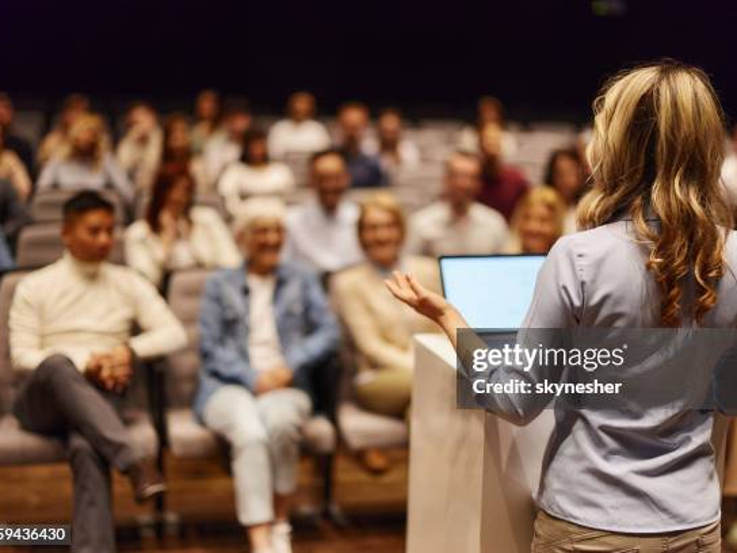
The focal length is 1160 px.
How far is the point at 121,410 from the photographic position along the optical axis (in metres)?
3.56

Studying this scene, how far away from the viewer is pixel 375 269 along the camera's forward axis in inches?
155

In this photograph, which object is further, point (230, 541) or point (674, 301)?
point (230, 541)

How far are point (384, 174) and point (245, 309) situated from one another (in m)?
3.47

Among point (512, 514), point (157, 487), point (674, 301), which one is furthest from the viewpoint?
point (157, 487)

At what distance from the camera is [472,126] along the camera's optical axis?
10.7m

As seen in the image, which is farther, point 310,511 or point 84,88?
point 84,88

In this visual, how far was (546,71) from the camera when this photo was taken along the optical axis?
40.1ft

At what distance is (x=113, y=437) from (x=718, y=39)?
7.91 feet

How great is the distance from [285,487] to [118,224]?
79.0 inches

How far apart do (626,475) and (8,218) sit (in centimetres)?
436

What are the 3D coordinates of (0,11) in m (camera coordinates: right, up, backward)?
(-3.67, 2.64, -11.63)

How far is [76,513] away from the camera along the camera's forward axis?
10.6 ft

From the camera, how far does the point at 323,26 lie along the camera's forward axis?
12.0 meters

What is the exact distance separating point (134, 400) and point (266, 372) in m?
0.47

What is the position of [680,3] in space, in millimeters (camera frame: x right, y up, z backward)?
(1215, 1062, -4510)

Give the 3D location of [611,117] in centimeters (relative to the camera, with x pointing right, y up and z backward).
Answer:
(34, 22, -164)

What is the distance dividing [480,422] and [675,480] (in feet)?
1.65

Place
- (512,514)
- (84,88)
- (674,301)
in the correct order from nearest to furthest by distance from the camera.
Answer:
1. (674,301)
2. (512,514)
3. (84,88)

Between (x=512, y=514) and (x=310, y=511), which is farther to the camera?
(x=310, y=511)

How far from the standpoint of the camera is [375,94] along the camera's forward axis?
12.5m

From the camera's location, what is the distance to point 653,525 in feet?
5.55

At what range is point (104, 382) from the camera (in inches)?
135
